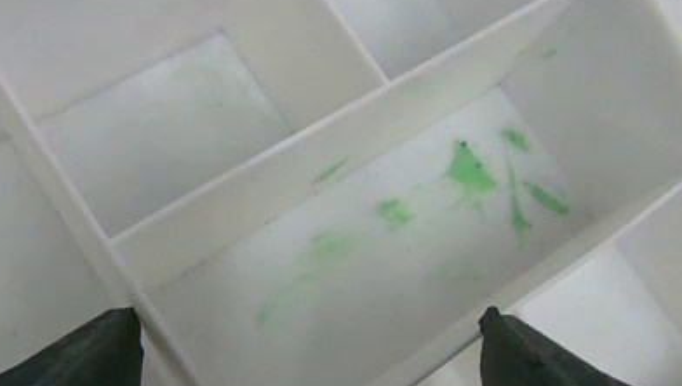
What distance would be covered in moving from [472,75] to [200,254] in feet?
0.251

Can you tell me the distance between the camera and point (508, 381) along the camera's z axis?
12.2 cm

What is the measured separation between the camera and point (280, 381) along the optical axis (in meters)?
0.169

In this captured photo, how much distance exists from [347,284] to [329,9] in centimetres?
6.4

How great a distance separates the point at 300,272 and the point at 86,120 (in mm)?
63

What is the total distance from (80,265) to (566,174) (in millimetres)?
124

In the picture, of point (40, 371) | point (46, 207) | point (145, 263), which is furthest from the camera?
point (46, 207)

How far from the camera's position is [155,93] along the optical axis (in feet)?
0.605

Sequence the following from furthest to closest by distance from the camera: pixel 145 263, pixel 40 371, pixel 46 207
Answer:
1. pixel 46 207
2. pixel 145 263
3. pixel 40 371

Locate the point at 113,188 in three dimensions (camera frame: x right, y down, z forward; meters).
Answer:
(-0.053, -0.001, 0.175)

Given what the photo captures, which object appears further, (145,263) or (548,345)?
(145,263)

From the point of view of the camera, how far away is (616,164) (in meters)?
0.187

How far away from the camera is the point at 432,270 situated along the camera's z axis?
185mm

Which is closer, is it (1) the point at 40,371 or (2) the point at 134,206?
(1) the point at 40,371

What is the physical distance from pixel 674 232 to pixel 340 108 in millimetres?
87

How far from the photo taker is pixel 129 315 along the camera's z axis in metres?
0.138

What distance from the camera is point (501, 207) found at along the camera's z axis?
7.60 inches

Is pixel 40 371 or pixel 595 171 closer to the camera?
pixel 40 371

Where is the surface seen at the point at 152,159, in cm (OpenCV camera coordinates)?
(-4.5, -0.8, 17.9)

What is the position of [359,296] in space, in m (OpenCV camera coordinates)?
(0.004, 0.025, 0.179)

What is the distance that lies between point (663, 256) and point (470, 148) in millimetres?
55

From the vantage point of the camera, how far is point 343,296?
0.178 m

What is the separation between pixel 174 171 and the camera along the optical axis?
0.587ft
